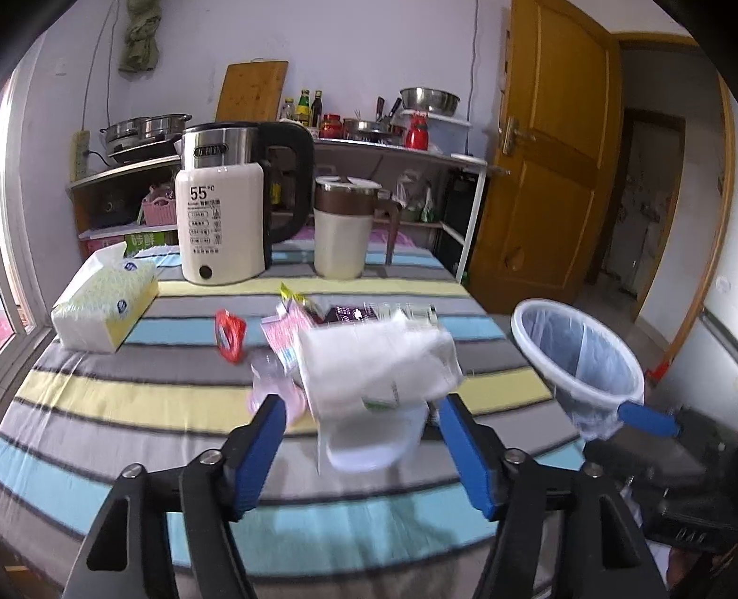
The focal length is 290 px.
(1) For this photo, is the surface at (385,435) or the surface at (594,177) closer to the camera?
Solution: the surface at (385,435)
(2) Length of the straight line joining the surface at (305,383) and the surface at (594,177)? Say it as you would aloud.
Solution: one thousand seven hundred twelve millimetres
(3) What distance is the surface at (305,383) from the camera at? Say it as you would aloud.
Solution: one hundred twenty-nine millimetres
